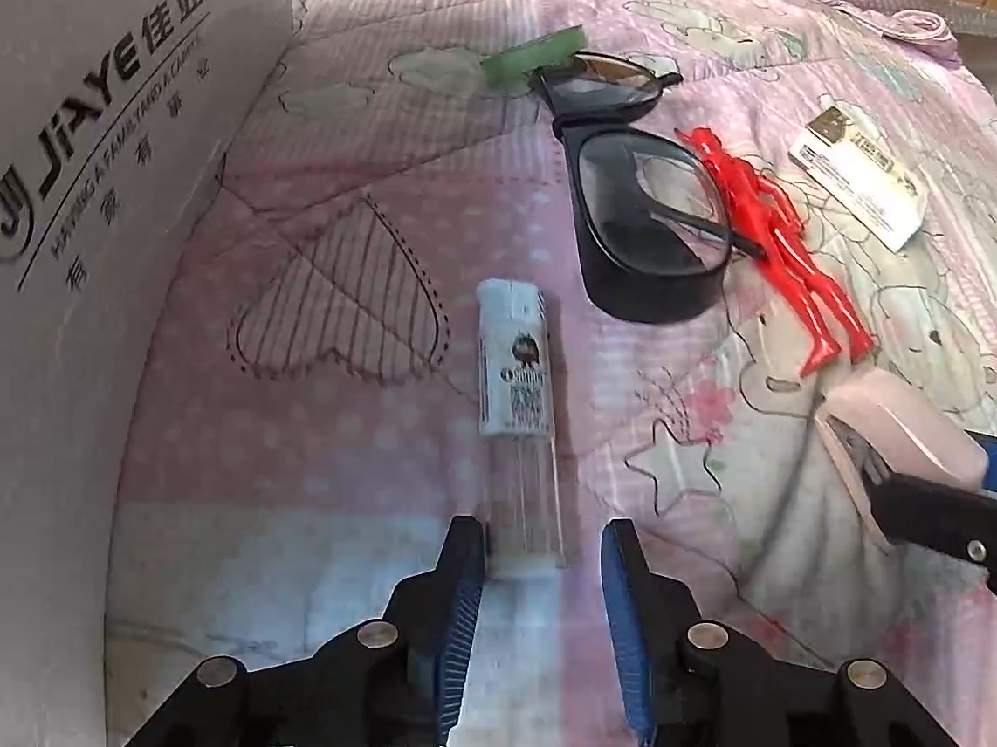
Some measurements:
Operator: Jaw opening for the white bottle? Roughly is fine.
Robot: 2 centimetres
